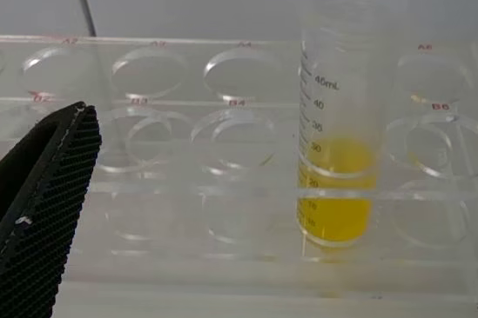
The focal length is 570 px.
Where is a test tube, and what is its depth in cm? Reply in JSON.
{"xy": [347, 64], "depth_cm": 15.9}
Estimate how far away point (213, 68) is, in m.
0.230
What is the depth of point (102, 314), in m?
0.227
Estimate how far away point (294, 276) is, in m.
0.235
